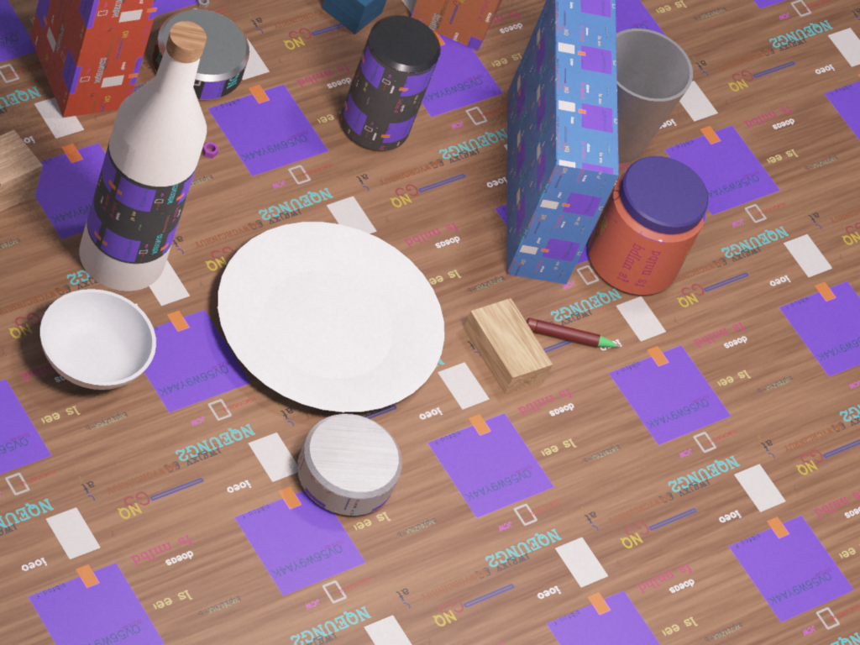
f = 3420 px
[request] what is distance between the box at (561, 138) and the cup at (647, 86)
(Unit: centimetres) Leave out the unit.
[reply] 24
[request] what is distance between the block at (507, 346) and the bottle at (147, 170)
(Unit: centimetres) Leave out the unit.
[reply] 38
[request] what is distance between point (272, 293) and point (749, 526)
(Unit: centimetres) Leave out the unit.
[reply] 46
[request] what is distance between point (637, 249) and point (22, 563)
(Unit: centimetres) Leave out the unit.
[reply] 64
